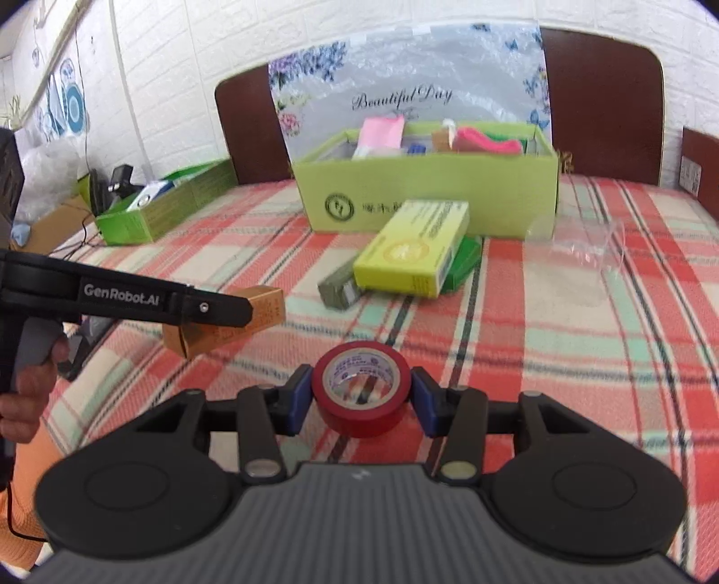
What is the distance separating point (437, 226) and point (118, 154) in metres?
1.149

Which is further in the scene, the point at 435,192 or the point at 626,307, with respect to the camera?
the point at 435,192

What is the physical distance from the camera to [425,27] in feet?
1.315

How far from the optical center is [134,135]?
782mm

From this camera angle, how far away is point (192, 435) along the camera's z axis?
67 mm

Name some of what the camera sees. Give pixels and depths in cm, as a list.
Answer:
- red tape (362,389): 20.3 cm

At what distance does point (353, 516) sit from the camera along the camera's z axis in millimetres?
45

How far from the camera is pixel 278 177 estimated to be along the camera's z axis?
0.678 m

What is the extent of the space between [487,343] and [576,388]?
7.1cm

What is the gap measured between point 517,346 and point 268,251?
0.301 meters

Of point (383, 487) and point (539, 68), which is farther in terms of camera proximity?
point (539, 68)

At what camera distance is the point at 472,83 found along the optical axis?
42.9 centimetres

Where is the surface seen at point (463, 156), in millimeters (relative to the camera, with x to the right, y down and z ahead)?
(97, -126, 284)

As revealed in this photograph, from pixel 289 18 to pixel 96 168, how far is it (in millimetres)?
1032

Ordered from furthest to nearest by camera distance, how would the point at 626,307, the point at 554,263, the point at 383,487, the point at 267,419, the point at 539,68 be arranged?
the point at 539,68 → the point at 554,263 → the point at 626,307 → the point at 267,419 → the point at 383,487

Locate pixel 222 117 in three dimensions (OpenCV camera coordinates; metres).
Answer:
(-0.313, -0.394, 0.639)

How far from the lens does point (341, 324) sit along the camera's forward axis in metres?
0.262

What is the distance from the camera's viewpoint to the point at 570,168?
443mm
